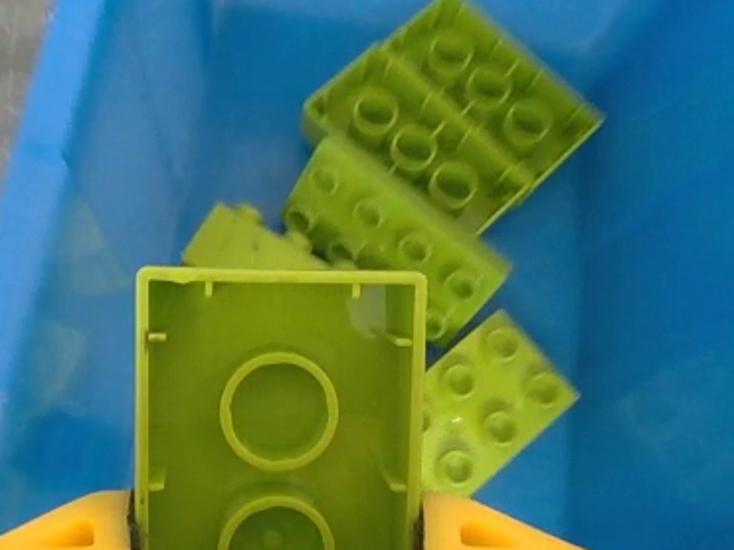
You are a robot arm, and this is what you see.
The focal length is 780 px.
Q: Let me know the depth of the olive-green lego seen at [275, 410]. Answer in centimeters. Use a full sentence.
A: By my estimate, the olive-green lego seen at [275, 410] is 9.0 centimetres from the camera.
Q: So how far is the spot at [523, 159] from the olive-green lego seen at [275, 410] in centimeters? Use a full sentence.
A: Taking depth into account, the spot at [523, 159] and the olive-green lego seen at [275, 410] are 16.9 centimetres apart.
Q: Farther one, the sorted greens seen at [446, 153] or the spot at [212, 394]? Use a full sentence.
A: Out of the sorted greens seen at [446, 153] and the spot at [212, 394], the one further from the camera is the sorted greens seen at [446, 153].
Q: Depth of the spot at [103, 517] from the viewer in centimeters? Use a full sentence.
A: The picture puts the spot at [103, 517] at a depth of 8.2 centimetres.
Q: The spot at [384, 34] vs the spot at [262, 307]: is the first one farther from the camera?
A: yes
